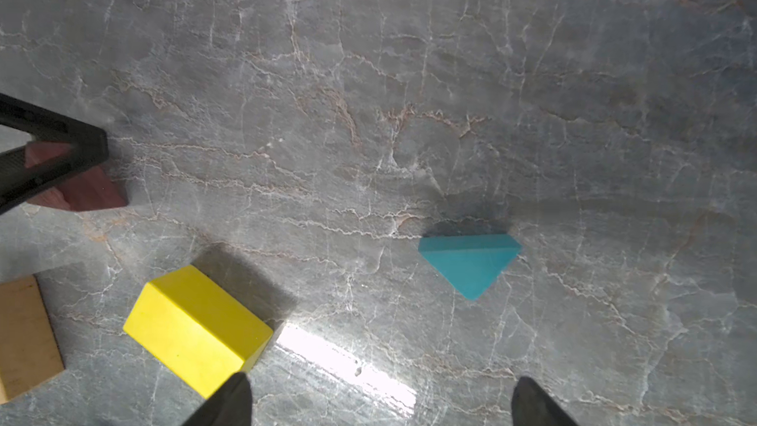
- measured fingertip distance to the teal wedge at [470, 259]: 6 centimetres
